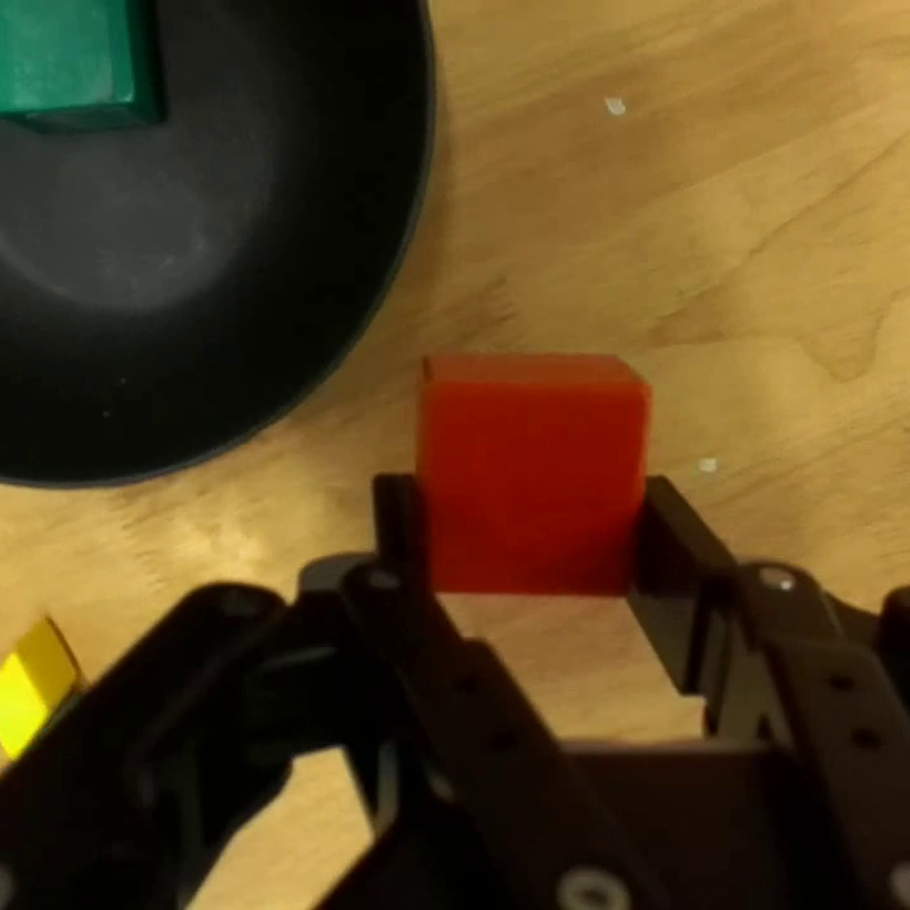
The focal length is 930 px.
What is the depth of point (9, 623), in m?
0.291
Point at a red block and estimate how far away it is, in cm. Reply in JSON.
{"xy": [532, 473], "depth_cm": 14.9}
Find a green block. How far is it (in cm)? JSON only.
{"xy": [63, 56], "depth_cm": 22.5}
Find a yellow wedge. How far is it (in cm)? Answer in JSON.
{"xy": [29, 685], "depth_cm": 26.4}
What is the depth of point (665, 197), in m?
0.264
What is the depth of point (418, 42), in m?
0.196
